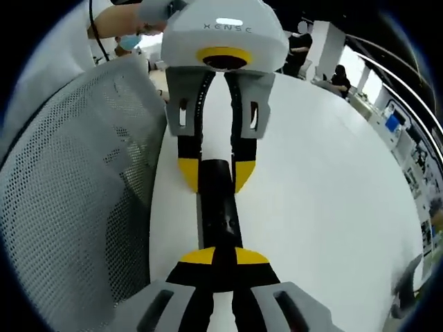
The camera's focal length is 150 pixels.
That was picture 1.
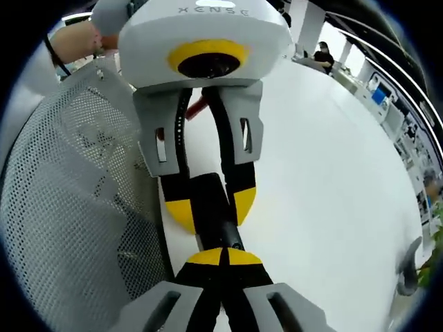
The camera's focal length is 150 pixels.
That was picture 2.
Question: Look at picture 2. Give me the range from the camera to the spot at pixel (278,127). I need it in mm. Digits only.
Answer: 236

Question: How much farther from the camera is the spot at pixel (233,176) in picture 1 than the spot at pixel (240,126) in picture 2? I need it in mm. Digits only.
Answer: 53

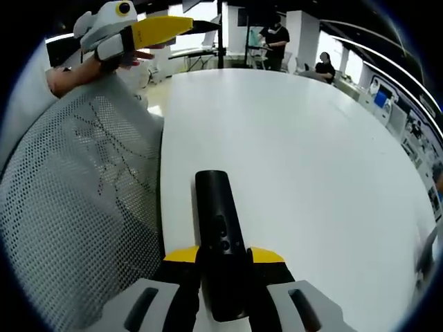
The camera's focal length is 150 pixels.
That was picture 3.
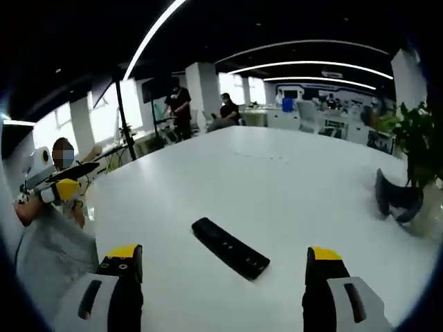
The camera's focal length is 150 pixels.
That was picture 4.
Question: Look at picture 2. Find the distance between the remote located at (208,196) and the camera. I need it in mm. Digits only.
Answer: 143

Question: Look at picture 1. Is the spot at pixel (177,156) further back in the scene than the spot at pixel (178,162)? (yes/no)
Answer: yes

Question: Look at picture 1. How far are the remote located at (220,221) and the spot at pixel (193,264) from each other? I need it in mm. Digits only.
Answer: 65

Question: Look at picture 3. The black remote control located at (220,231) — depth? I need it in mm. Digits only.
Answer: 108

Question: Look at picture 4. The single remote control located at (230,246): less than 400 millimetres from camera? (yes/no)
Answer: yes

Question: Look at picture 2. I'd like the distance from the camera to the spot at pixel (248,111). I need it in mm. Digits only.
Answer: 94

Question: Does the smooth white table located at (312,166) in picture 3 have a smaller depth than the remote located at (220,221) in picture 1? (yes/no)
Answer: no

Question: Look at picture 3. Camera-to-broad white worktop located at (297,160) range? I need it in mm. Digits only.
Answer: 195

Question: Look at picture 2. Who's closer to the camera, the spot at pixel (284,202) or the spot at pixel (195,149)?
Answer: spot at pixel (284,202)

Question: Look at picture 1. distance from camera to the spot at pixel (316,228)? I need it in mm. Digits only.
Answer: 154

